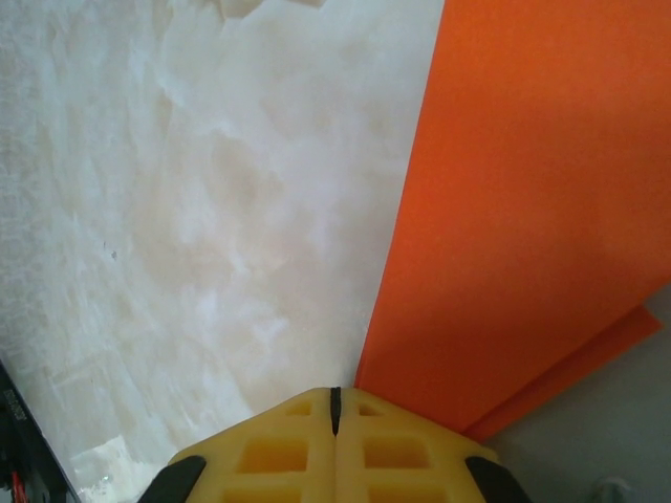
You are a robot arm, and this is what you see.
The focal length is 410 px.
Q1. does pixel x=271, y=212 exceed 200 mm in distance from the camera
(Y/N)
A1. N

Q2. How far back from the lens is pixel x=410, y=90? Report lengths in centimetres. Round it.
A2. 8 cm

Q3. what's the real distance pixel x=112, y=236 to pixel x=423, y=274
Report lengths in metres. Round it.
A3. 0.14 m

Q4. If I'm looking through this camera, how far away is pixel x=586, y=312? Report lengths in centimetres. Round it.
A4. 6 cm

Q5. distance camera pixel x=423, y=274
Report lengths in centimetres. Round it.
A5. 8 cm

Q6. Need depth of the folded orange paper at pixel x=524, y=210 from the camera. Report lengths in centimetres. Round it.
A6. 6 cm

